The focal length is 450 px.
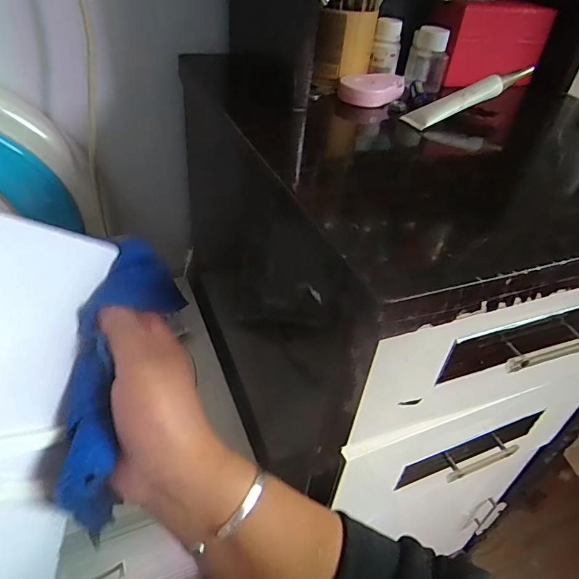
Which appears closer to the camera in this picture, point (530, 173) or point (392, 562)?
point (392, 562)

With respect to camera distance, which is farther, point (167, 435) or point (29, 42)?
point (29, 42)

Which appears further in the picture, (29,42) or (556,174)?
(556,174)

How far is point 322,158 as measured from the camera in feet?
1.61

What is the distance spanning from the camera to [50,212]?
0.52 m

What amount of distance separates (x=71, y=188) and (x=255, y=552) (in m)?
0.45

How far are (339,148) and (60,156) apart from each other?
0.31 m

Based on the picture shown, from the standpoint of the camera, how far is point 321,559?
0.26 m

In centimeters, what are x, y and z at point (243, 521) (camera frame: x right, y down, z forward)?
(-2.6, 13.3, 26.0)

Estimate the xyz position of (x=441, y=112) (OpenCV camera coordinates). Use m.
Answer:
(0.128, -0.149, 0.380)

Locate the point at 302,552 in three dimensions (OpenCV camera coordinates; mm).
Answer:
(8, 151, 260)

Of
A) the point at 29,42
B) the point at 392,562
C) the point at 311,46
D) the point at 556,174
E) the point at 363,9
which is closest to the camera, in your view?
the point at 392,562

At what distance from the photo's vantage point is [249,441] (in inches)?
19.75

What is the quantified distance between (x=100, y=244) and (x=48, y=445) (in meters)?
0.12

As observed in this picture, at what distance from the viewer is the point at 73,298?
0.879ft

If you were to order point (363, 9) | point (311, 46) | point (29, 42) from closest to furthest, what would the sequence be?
1. point (311, 46)
2. point (363, 9)
3. point (29, 42)

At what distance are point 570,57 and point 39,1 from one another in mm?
544

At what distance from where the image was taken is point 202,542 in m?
0.26

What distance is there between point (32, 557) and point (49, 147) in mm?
403

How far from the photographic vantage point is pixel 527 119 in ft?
1.76

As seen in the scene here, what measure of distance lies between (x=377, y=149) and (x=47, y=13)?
14.59 inches

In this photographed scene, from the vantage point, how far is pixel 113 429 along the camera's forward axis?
25.7 centimetres

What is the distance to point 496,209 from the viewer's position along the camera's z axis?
69.3cm
